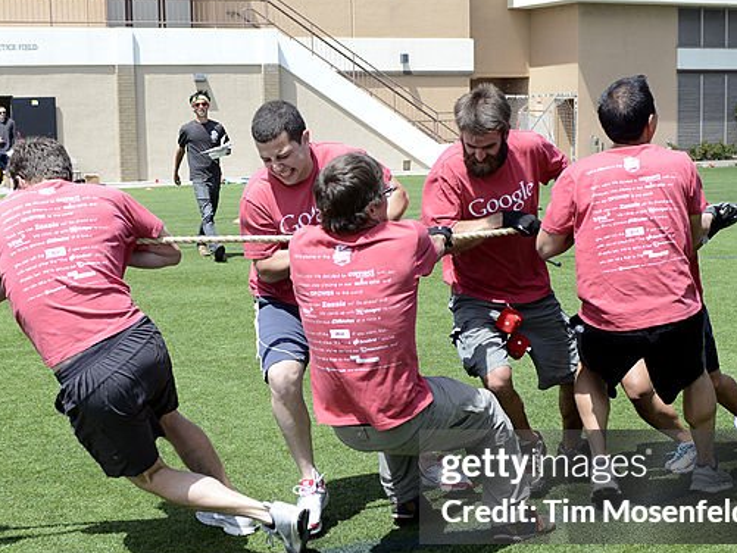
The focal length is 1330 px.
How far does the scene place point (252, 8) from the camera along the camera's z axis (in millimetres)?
41918

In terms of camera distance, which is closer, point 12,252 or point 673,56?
point 12,252

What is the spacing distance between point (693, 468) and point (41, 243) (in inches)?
114

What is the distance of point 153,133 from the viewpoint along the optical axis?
124 feet

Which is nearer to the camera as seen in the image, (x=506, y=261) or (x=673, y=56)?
(x=506, y=261)

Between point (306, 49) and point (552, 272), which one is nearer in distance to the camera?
point (552, 272)

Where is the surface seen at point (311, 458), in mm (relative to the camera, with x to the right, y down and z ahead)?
(-229, 724, 5278)

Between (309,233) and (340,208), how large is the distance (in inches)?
9.0

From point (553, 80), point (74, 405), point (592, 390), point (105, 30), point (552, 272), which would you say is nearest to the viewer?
point (74, 405)

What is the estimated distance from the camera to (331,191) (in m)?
4.82

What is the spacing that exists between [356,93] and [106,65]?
7.53m

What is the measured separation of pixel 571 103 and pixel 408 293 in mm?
43184

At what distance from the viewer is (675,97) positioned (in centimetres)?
4868

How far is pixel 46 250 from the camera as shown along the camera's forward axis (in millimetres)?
4892

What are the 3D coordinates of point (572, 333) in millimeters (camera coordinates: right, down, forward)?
(906, 253, 5991)

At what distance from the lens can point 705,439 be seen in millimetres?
5633

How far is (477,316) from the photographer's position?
5997 mm

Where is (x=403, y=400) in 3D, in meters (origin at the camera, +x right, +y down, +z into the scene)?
(0.13, 0.46, 4.88)

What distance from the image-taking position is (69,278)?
486 cm

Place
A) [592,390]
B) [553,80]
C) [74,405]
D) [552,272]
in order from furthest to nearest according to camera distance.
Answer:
[553,80] → [552,272] → [592,390] → [74,405]

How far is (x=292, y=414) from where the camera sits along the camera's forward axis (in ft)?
17.3

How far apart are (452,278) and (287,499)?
4.09ft

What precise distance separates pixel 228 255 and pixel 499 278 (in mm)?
10068
